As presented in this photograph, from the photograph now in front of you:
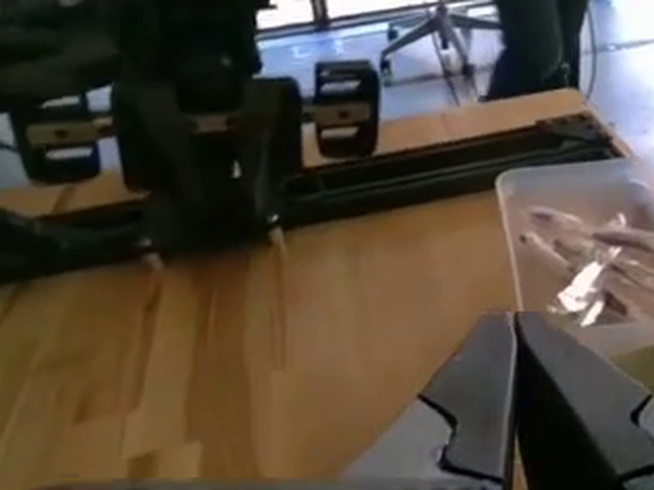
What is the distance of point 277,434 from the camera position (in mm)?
443

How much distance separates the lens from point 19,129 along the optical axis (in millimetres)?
363

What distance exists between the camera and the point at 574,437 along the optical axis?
2.64 inches

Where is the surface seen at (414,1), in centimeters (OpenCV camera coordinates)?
(45.8, -127.6, 347.0)

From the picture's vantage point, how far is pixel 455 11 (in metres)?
3.223

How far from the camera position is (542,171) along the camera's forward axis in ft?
1.694

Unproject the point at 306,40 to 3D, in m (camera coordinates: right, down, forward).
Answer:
(-0.094, -1.044, 3.492)

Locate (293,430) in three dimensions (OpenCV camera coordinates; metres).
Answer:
(-0.018, 0.116, 0.441)

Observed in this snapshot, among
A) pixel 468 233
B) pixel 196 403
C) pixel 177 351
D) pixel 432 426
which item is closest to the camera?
pixel 432 426

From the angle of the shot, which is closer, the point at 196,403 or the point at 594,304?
the point at 594,304

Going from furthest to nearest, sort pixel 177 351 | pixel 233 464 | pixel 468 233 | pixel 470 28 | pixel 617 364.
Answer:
pixel 470 28 → pixel 468 233 → pixel 177 351 → pixel 233 464 → pixel 617 364

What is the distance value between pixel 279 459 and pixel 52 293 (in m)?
0.285

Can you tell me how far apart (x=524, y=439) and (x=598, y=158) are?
0.563 m

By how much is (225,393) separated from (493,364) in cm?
41.7

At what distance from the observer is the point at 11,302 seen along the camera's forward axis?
0.616 metres

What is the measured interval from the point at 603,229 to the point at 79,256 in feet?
1.442

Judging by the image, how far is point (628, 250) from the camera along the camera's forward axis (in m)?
0.427

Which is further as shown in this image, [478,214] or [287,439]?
[478,214]

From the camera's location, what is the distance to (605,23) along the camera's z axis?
10.026 feet

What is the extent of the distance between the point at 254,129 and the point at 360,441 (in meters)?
0.199

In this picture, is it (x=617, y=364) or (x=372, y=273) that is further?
(x=372, y=273)

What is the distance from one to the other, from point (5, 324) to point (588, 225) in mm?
460

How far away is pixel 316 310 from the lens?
530 mm
